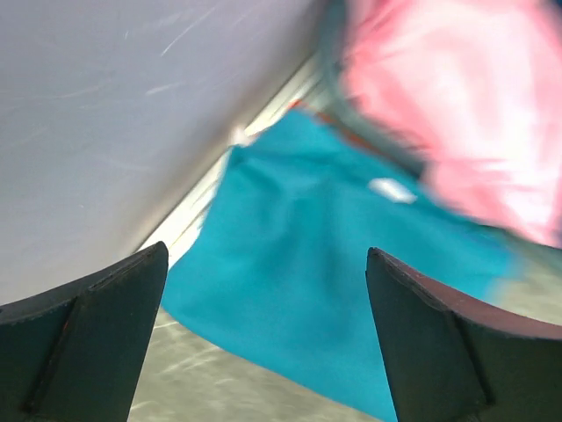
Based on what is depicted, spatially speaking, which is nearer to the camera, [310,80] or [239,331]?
[239,331]

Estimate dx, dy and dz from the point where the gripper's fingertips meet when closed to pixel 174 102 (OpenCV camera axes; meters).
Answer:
(-0.060, -0.086, 0.063)

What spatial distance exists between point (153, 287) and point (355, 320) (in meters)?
0.197

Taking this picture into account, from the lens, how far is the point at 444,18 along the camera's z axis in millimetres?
303

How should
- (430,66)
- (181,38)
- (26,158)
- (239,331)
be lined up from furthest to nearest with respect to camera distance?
(430,66), (239,331), (181,38), (26,158)

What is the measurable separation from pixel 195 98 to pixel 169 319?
0.761ft

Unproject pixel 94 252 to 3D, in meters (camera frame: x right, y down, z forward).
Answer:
(-0.155, 0.033, 0.286)

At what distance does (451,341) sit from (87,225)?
0.785ft

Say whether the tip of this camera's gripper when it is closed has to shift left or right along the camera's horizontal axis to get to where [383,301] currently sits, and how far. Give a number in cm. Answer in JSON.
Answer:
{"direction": "right", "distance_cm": 4.4}

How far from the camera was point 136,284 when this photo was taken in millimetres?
118

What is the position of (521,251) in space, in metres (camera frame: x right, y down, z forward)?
(0.250, 0.040, 0.352)

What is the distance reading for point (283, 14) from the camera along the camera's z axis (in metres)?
0.245

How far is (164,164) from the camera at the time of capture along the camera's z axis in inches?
10.65

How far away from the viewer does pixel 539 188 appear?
0.987 feet

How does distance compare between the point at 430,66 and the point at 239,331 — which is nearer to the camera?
the point at 239,331

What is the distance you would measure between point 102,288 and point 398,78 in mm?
311

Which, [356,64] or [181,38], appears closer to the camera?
[181,38]

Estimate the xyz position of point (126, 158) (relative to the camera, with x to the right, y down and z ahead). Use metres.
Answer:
(-0.097, -0.034, 0.216)

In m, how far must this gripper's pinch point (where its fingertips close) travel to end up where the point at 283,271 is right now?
0.142

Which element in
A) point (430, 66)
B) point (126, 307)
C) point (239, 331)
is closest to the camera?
point (126, 307)

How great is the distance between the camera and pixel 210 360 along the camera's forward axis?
1.159 feet

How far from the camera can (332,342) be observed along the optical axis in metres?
0.280

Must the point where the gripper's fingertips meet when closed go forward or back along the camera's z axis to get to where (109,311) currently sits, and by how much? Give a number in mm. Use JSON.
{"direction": "back", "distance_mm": 50}

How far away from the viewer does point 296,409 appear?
0.352 meters

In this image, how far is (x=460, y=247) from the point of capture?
0.265 m

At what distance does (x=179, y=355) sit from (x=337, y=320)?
177 millimetres

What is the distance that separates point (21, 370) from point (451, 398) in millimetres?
90
